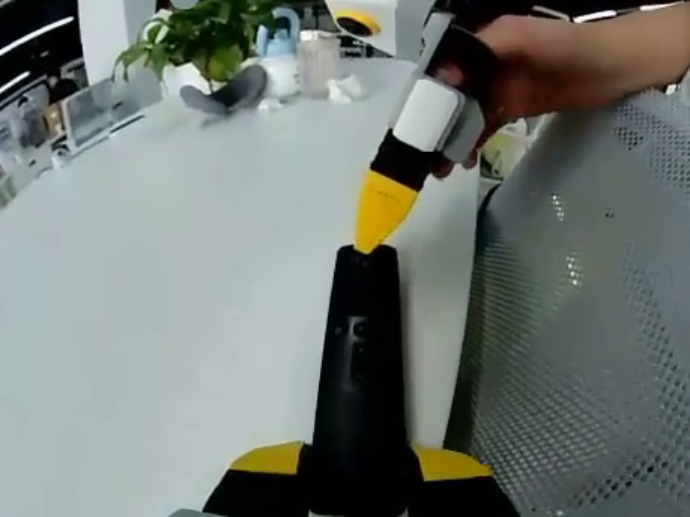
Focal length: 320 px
Report the depth value at pixel [510, 133]. Report lengths in centimeters. Use a full sentence.
From where the picture was taken, pixel [510, 133] is about 85.5 cm away.
Determine the distance from the long black remote control at [355, 365] to the white table at [124, 290]. Report lengths in centimeters. Use a full sentence.
The real-world distance between the long black remote control at [355, 365] and the white table at [124, 290] is approximately 19.0 cm.
Can you tell how far the long black remote control at [355, 365] is from the camera? Report lengths in centimeters. Use a full sentence.
By my estimate, the long black remote control at [355, 365] is 12.5 cm from the camera.
Looking at this photo, is pixel [435, 149] farther from the camera than the white table at [124, 290]? (Y/N)
N
Camera distance of pixel [316, 111]? Report lengths in centimeters. Use a full sentence.
The distance between the lens and pixel [316, 111] is 48.4 cm.
